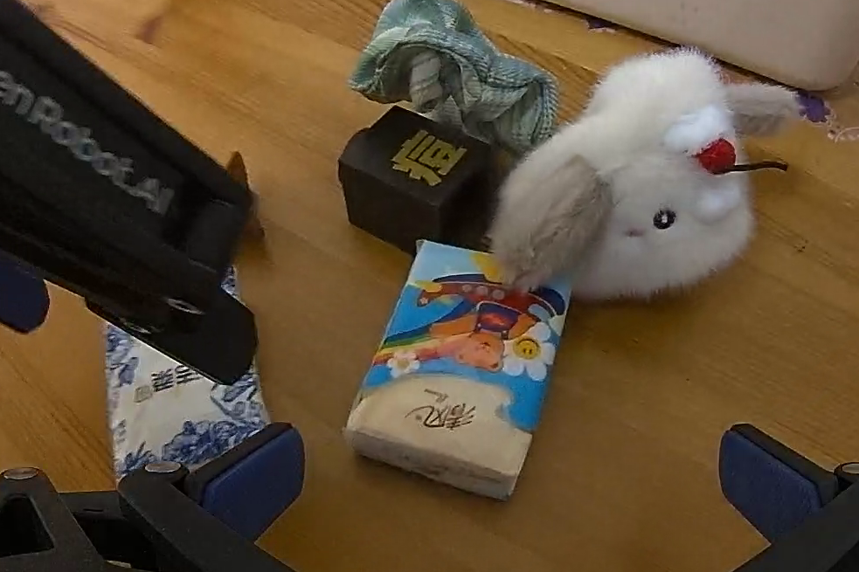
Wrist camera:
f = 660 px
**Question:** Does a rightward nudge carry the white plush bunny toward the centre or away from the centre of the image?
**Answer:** away from the centre

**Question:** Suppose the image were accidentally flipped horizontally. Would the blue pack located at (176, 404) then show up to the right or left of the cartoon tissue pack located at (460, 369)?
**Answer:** right

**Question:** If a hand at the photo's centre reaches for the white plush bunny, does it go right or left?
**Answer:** right

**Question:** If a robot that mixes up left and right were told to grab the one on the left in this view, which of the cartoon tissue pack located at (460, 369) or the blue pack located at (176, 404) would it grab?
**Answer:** the cartoon tissue pack

